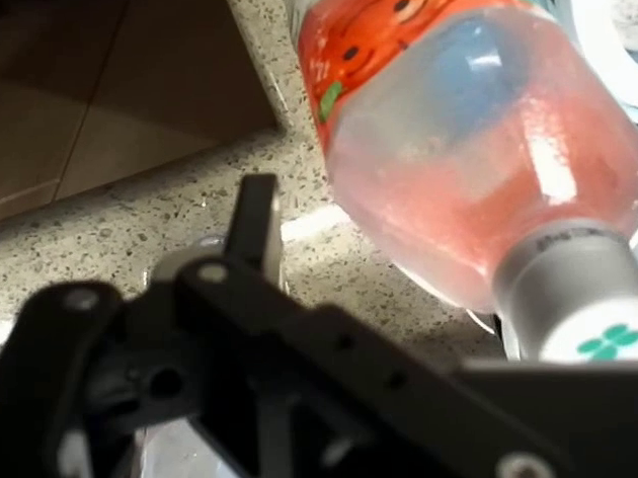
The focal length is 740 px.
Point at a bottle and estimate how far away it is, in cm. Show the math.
Location: (488, 154)
Endpoints: (376, 244), (573, 47)
Size in the image = √((573 − 376)² + (244 − 47)²) = 279 px
True size ≈ 7.2 cm
Distance = focal length × true size ÷ size in the image = 740 × 7.2 ÷ 279 = 19.1 cm
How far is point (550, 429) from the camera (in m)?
0.09
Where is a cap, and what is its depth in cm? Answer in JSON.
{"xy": [582, 309], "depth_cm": 14.3}
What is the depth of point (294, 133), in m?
0.46
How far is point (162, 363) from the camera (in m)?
0.11
